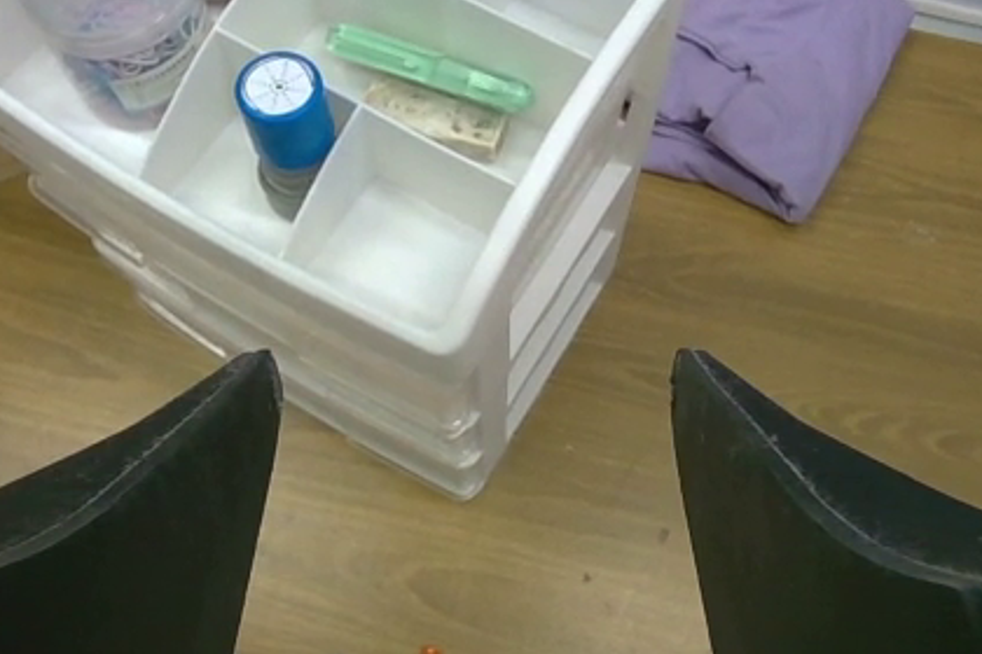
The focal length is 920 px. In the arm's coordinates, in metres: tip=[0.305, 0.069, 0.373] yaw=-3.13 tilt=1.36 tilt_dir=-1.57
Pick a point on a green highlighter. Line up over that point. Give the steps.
Green highlighter: pixel (412, 61)
Going straight down, the gripper lands at: (494, 621)
Error right in the image ≈ -0.026 m
Error up in the image ≈ 0.166 m
Image right, in the arm's axes = (cos(yaw), sin(yaw)) = (cos(-3.13), sin(-3.13)) = (-1.000, -0.012)
Image up, in the arm's axes = (-sin(yaw), cos(yaw)) = (0.012, -1.000)
Move = error right · image right + error up · image up = -0.026 · (-1.000, -0.012) + 0.166 · (0.012, -1.000) = (0.028, -0.166) m
Goal = tip + move = (0.305, 0.069) + (0.028, -0.166) = (0.333, -0.097) m
Distance to move = √(0.028² + (-0.166)²) = 0.168 m
Lined up before the move (within 0.02 m)? 0.168 ≥ 0.02, so no
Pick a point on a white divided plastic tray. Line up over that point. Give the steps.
White divided plastic tray: pixel (433, 281)
Going straight down, the gripper lands at: (494, 621)
Error right in the image ≈ -0.019 m
Error up in the image ≈ 0.090 m
Image right, in the arm's axes = (cos(yaw), sin(yaw)) = (cos(-3.13), sin(-3.13)) = (-1.000, -0.012)
Image up, in the arm's axes = (-sin(yaw), cos(yaw)) = (0.012, -1.000)
Move = error right · image right + error up · image up = -0.019 · (-1.000, -0.012) + 0.090 · (0.012, -1.000) = (0.020, -0.090) m
Goal = tip + move = (0.305, 0.069) + (0.020, -0.090) = (0.325, -0.021) m
Distance to move = √(0.020² + (-0.090)²) = 0.092 m
Lined up before the move (within 0.02 m)? 0.092 ≥ 0.02, so no
